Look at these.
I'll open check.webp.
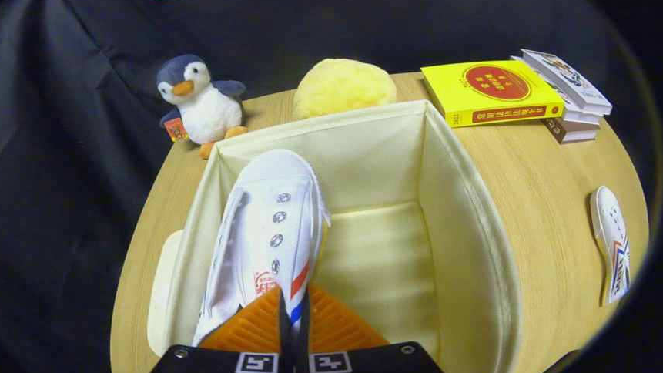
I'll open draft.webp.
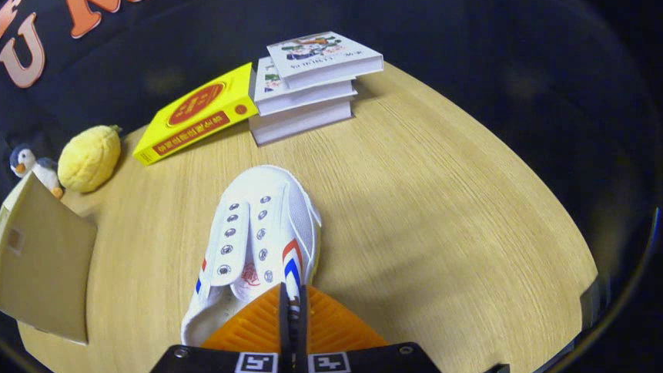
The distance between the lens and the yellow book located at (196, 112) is 37.4 cm.
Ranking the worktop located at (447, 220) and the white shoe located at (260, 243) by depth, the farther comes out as the worktop.
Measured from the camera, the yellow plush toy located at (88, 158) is 32.5 cm away.
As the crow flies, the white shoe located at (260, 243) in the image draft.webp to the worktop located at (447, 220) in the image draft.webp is 18.5 cm.
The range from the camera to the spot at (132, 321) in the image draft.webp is 18.6 cm.
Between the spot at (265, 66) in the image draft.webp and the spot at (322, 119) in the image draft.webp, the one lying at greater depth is the spot at (265, 66) in the image draft.webp.
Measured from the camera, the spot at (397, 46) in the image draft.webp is 60.8 cm away.
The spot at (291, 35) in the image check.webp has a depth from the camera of 52.3 cm.
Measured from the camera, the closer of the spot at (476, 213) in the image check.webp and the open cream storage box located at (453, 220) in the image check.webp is the spot at (476, 213) in the image check.webp.
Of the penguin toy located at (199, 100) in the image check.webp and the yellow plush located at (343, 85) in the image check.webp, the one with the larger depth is the penguin toy.
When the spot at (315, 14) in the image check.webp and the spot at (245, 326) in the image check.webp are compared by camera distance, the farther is the spot at (315, 14) in the image check.webp.
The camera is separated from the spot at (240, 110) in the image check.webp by 47.0 cm.
